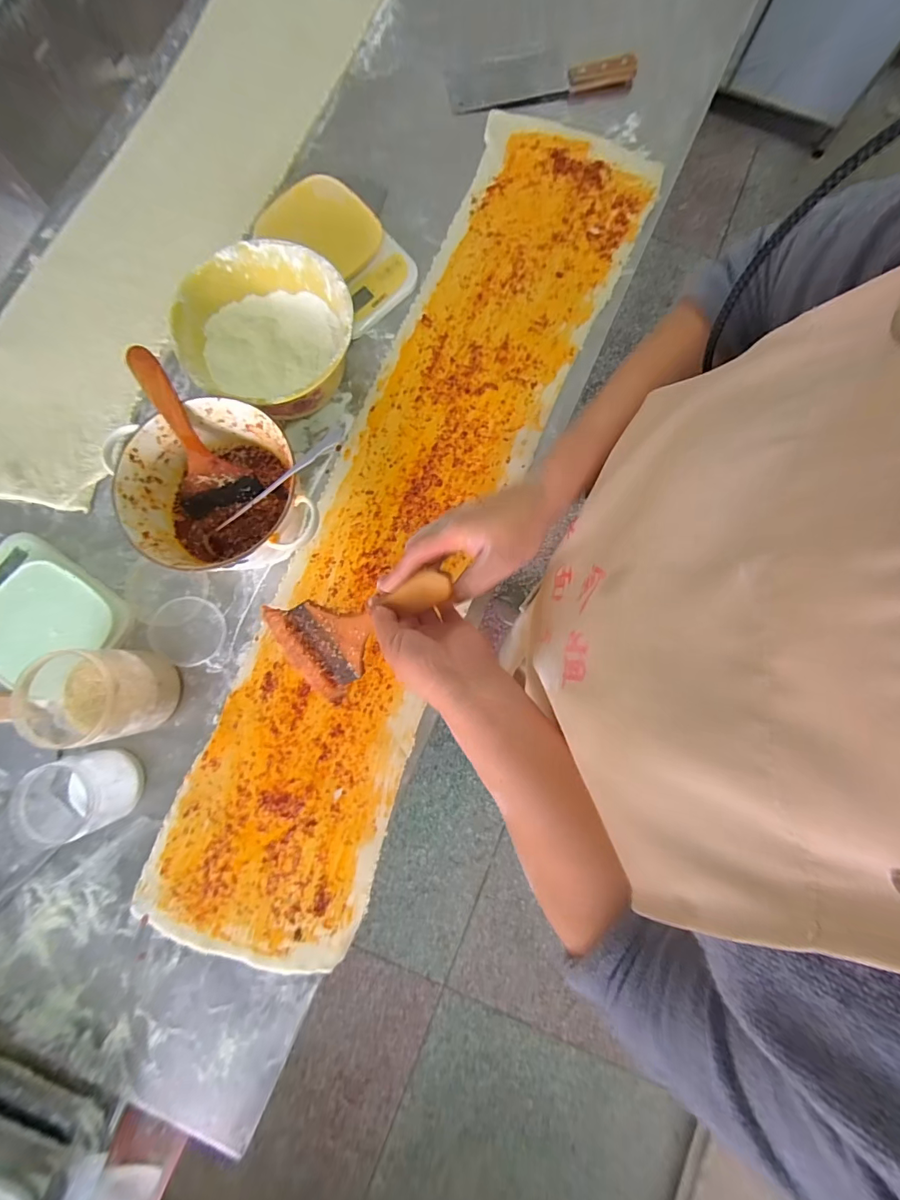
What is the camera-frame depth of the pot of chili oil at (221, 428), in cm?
53.4
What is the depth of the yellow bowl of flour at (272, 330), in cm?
56.0
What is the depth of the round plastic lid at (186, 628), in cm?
55.4
